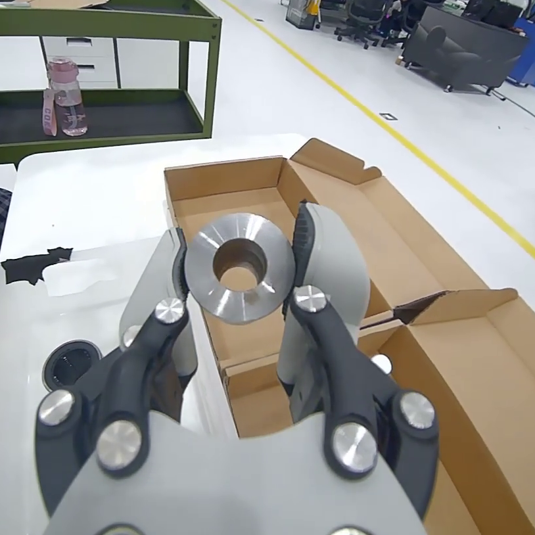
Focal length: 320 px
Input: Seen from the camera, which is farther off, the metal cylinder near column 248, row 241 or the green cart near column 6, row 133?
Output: The green cart, by depth.
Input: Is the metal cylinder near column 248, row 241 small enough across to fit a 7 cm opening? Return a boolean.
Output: True
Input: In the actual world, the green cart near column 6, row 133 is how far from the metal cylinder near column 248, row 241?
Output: 44.2 in or so.
